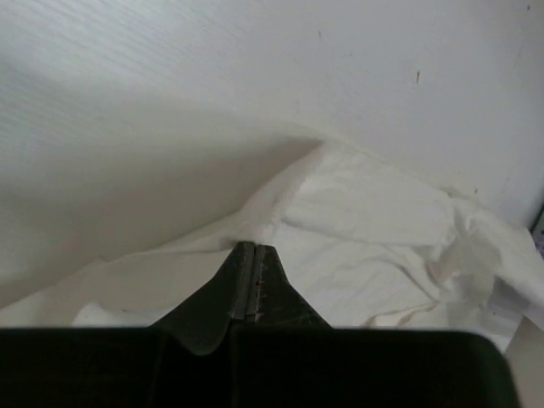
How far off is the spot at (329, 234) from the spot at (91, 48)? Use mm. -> Measured point to point, the spot at (91, 48) and the spot at (329, 234) are 242 millimetres apart.
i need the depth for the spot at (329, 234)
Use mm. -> Along the camera's viewing axis, the spot at (329, 234) is 391 millimetres out.
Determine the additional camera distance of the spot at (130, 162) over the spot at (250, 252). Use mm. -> Compared with the spot at (250, 252), the spot at (130, 162) is farther from the lens by 135 millimetres.
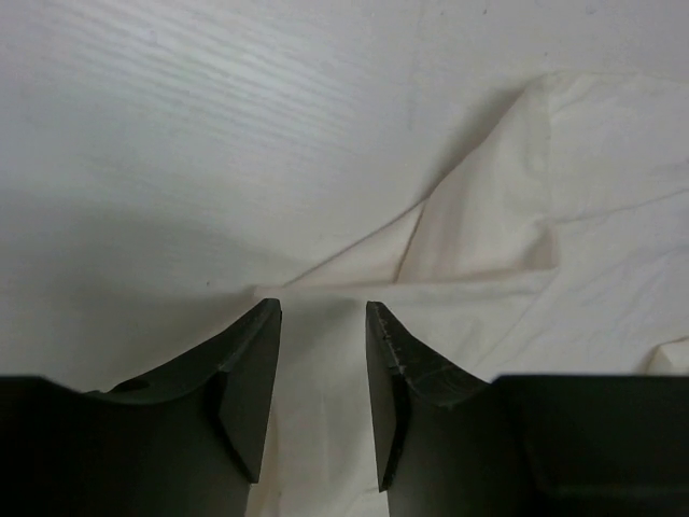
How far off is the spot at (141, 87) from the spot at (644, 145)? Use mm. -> Measured point to point, the spot at (644, 145) and the spot at (141, 87) are 270 millimetres apart.
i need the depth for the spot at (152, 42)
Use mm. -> Along the camera's viewing axis, the spot at (152, 42) is 137 millimetres out.
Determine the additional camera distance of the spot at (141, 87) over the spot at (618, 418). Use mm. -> Compared with the spot at (618, 418), the spot at (141, 87) is farther from the lens by 107 millimetres.
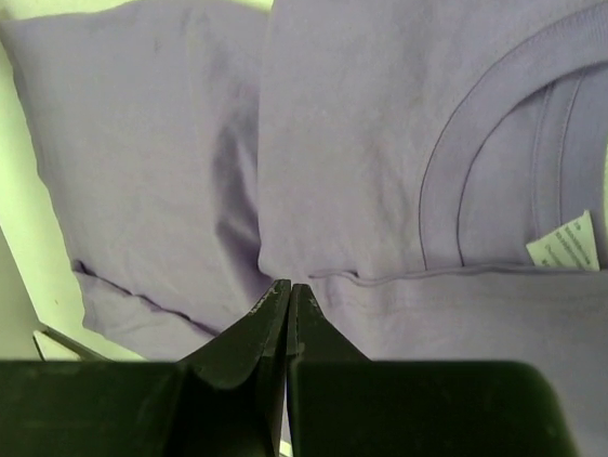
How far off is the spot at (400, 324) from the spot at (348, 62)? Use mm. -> Measured point to point, the spot at (348, 62) and the spot at (400, 324) are 154 millimetres apart.
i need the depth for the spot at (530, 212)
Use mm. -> Along the camera's viewing axis, the spot at (530, 212) is 192 millimetres out.
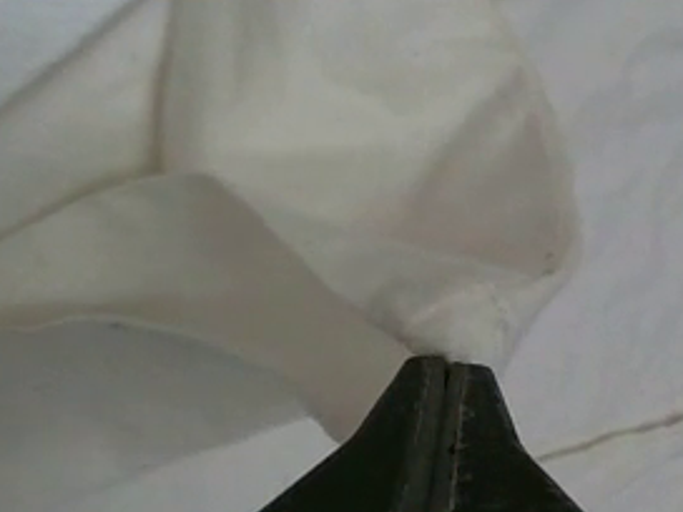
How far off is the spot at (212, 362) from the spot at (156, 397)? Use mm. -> Measured point to point, the spot at (156, 397) and the spot at (212, 362) are 15 millimetres apart.
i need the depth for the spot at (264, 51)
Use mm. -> Along the camera's viewing axis, the spot at (264, 51) is 205 millimetres out.
